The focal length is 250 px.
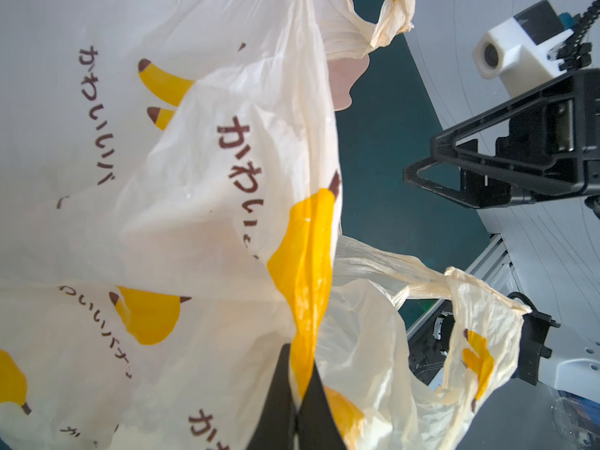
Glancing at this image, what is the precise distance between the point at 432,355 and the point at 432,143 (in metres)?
0.357

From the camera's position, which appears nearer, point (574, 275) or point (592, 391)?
point (592, 391)

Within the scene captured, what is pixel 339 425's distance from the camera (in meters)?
0.109

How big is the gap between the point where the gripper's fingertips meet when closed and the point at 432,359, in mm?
427

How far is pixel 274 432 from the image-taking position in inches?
2.44

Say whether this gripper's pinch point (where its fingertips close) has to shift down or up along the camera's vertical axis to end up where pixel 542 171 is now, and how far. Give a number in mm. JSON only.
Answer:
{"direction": "up", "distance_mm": 84}

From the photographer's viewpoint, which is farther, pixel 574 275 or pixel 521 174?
pixel 574 275

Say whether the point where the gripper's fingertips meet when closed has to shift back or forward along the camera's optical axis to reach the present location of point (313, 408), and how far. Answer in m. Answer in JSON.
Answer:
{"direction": "back", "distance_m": 0.027}

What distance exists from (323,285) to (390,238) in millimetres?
403

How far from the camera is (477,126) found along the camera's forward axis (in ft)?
0.626

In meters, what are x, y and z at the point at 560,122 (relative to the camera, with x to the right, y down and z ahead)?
(0.174, -0.064, 0.170)

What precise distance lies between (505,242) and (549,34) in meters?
0.520

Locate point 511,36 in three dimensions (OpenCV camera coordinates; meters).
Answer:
(0.166, -0.139, 0.199)

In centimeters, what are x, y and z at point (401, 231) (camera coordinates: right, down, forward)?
(18.0, 1.0, 45.4)

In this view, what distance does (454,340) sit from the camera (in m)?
0.165

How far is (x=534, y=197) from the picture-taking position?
7.62 inches

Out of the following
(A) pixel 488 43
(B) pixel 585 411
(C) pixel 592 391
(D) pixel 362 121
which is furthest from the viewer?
(B) pixel 585 411

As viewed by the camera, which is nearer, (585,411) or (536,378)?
(536,378)

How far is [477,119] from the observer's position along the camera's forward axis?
0.189m

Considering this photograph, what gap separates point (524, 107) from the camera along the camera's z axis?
174 millimetres

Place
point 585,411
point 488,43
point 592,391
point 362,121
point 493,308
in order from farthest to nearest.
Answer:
point 585,411 > point 362,121 > point 592,391 > point 488,43 > point 493,308

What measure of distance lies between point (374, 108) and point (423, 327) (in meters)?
0.376

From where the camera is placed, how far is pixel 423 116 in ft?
1.757

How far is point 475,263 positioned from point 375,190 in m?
0.291

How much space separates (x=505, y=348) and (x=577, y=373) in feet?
0.819

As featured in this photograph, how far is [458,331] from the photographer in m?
0.166

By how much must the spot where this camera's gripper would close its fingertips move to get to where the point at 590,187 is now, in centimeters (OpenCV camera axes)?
(18.9, -7.2, 6.9)
